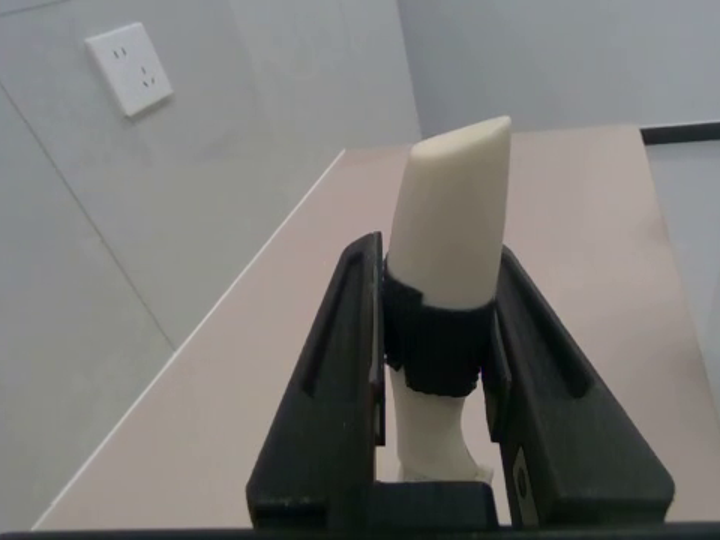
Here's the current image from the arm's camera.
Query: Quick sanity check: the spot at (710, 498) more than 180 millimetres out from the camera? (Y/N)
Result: Y.
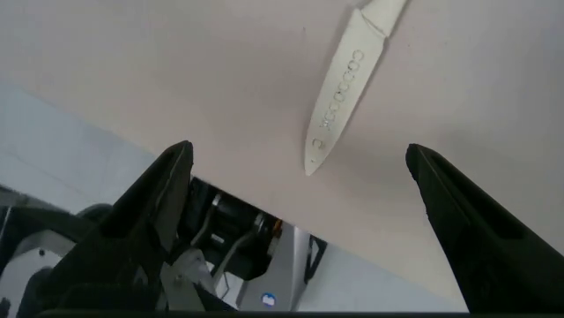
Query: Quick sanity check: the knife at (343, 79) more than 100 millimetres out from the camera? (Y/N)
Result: Y.
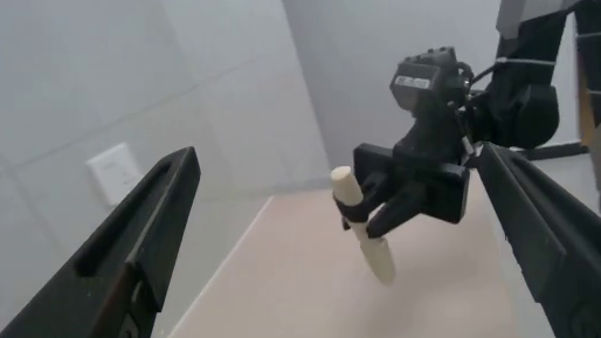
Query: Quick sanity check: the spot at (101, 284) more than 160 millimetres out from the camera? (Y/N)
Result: N.
